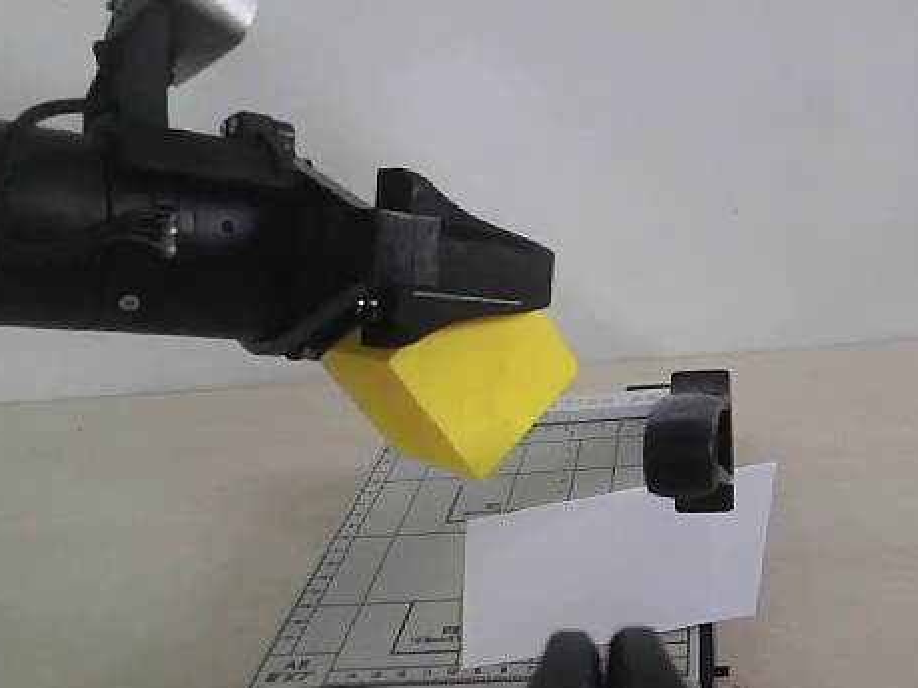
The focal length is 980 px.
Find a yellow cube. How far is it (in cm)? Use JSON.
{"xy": [454, 397], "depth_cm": 31.7}
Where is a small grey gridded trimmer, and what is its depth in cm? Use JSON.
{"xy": [360, 673], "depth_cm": 38.6}
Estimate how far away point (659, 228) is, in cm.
65.1
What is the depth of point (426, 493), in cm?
50.1
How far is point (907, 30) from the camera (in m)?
0.572
